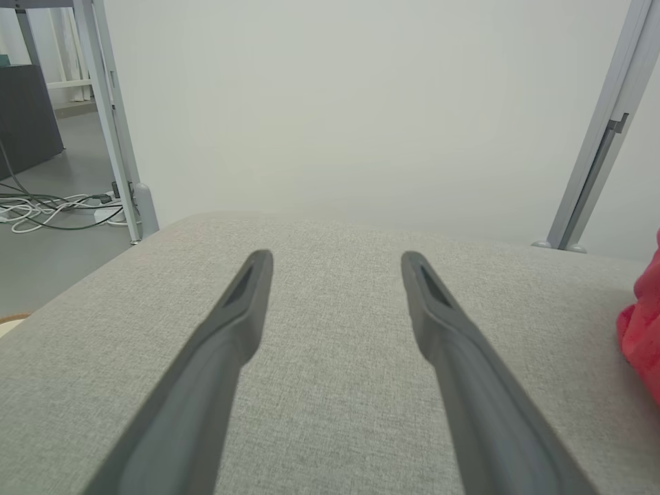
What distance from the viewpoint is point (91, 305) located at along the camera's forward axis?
30.7 centimetres

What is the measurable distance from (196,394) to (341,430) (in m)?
0.159

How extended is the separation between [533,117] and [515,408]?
662mm

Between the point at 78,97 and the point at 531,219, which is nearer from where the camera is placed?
the point at 531,219

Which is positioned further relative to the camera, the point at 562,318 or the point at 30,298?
the point at 30,298

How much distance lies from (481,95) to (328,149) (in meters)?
0.307

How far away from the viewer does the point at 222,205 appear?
0.847m

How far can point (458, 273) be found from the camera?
0.337m

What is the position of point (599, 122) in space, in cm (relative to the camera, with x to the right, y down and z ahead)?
(47.2, -21.9, 54.8)

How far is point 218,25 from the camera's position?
63.9cm

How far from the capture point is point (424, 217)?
71.6 cm

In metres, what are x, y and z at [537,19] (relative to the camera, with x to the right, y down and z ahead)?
(0.334, -0.368, 0.502)

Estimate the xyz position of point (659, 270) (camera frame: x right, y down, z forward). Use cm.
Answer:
(24.7, 1.8, 23.2)

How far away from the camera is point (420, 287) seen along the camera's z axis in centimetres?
8.7

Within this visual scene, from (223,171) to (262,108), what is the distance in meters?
0.185

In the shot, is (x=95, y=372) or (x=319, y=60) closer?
(x=95, y=372)

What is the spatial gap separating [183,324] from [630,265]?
47.9cm

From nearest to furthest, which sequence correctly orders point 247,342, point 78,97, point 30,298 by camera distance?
1. point 247,342
2. point 30,298
3. point 78,97

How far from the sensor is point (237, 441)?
196mm

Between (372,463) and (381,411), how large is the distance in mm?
31

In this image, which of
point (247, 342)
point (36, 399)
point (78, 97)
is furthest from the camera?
point (78, 97)

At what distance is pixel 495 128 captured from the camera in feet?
1.954

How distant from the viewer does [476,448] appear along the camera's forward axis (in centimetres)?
5.8
